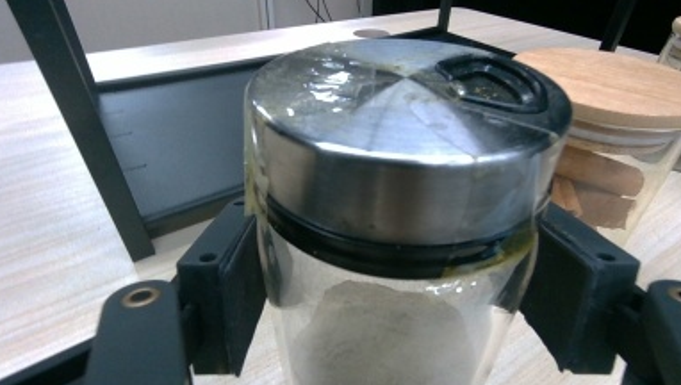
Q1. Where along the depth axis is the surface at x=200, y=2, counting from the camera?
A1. 160.7 centimetres

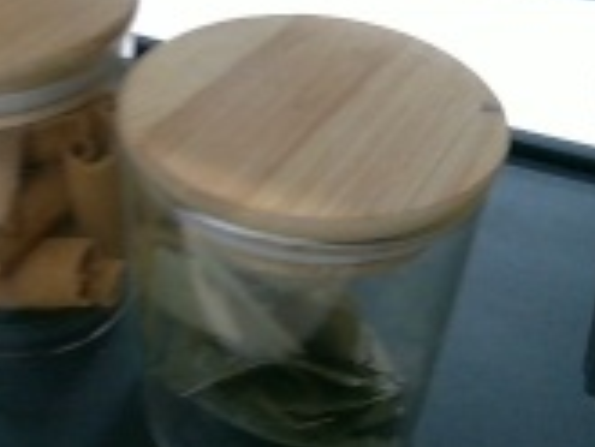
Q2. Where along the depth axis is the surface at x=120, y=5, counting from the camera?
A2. 18.5 centimetres

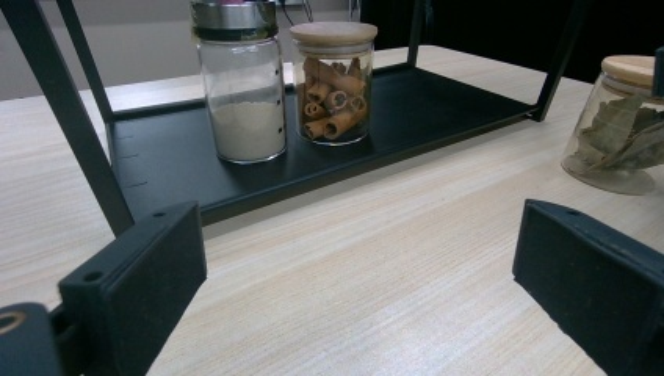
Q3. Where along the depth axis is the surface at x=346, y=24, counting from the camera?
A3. 29.6 centimetres

